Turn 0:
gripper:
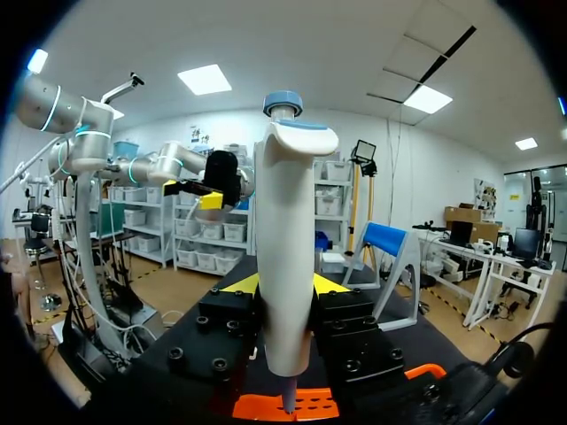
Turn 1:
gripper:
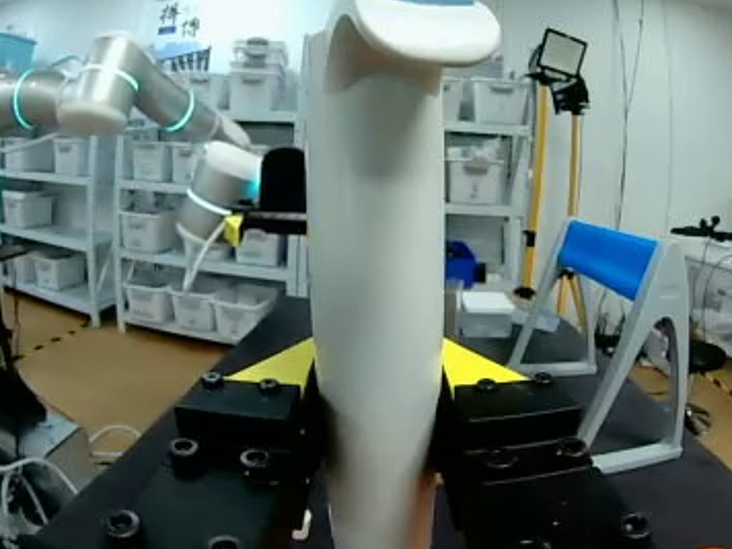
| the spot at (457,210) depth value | 2.1 meters |
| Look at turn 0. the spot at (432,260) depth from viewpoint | 2.3 meters |
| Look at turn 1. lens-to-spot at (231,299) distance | 2.4 meters |
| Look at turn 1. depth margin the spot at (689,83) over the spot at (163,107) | 1.5 meters |
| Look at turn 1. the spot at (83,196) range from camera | 2.8 meters |
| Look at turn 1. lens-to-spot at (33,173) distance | 2.3 meters |
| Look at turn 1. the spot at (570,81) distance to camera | 1.9 meters |
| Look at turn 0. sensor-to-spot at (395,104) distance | 2.1 meters |
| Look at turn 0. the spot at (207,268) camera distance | 2.3 meters |
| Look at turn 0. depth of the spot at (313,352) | 0.3 meters |
